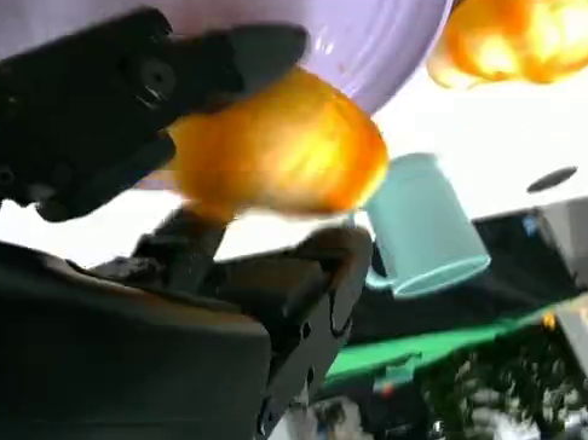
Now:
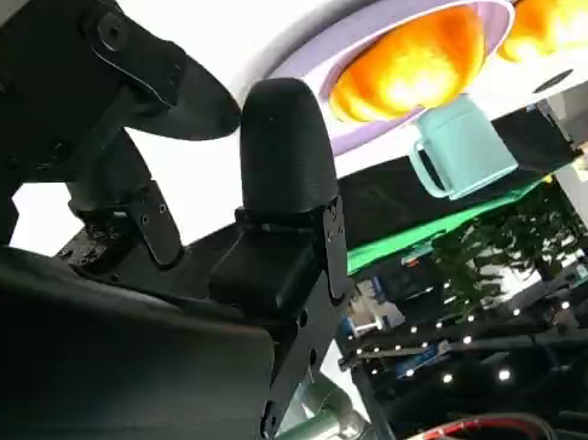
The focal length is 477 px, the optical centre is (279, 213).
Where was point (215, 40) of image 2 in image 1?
out of view
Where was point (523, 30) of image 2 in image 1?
[489, 17]
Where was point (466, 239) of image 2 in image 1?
[460, 376]
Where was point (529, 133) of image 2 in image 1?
[527, 255]
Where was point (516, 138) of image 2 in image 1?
[511, 258]
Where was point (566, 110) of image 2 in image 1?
[573, 246]
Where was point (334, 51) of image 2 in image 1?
out of view
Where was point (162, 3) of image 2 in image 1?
out of view
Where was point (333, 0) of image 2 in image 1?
out of view
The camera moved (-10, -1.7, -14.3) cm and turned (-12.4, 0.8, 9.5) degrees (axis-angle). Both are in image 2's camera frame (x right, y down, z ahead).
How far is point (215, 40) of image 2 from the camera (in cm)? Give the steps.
Same point in image 1: out of view, so can't triangulate
Depth ≈ 21.7 cm
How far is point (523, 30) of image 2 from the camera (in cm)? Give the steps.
Same point in image 1: (489, 17)
Lens distortion: small
Corrected for the turn = (489, 17) rotated by (12.4, -0.8, -9.5) degrees = (460, -153)
Disparity in y = -153 - 30 = -183 px
Pixels from centre = -153 - 213 = -366 px
Depth = (focal length × move down - pixels from centre × move ahead) / disparity = (477 × (-1.7) - (-366) × (-14.3)) / (-183) = (-810.9 - 5233.8) / (-183) = -6044.7 / (-183) = 33.0 cm
